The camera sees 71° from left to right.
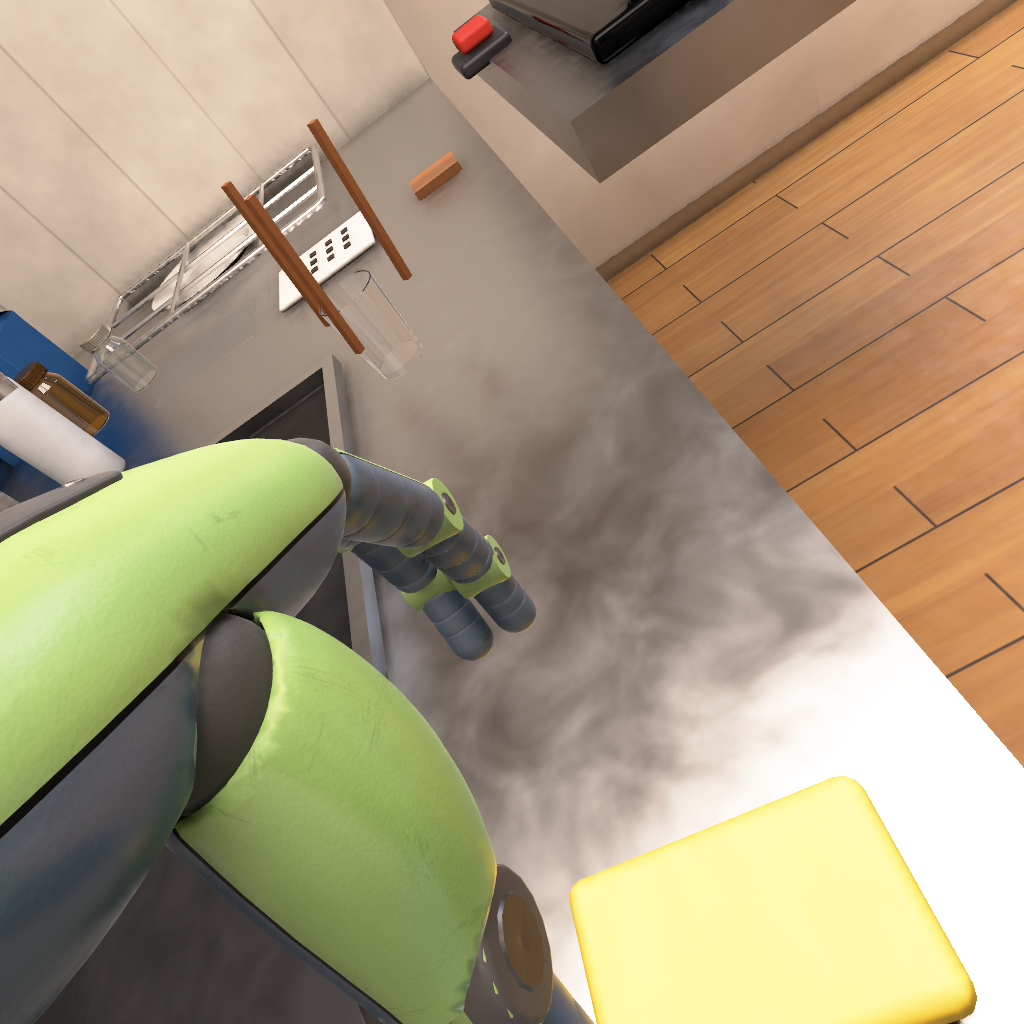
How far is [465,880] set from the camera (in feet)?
0.293

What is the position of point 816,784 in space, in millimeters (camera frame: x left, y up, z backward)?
(-120, -107, -280)

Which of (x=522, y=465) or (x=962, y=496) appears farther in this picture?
(x=962, y=496)

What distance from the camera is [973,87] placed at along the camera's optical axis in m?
1.925

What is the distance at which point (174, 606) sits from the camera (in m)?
0.072

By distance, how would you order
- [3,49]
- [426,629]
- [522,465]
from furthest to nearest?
[3,49] > [522,465] > [426,629]

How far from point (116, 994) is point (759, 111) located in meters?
2.388

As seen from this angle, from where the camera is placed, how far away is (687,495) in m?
0.431

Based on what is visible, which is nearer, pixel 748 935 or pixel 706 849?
pixel 748 935

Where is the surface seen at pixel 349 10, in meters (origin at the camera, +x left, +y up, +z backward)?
(0.272, 0.839, -1.195)

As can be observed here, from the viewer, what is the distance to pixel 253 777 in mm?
73

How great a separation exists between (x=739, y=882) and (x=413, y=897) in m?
0.232

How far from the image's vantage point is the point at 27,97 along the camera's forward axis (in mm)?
1163

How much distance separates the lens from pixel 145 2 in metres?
1.124

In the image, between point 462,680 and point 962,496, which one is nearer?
point 462,680

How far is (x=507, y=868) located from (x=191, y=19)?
1.441m

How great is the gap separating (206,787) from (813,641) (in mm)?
321

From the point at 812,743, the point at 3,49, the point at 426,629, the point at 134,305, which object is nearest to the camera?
the point at 812,743

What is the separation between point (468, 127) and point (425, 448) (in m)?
0.649

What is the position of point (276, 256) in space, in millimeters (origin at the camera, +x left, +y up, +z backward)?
(215, 233, -652)

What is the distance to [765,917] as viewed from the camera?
0.854 feet

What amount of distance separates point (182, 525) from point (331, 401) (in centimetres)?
64.7

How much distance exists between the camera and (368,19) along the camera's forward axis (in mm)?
1209
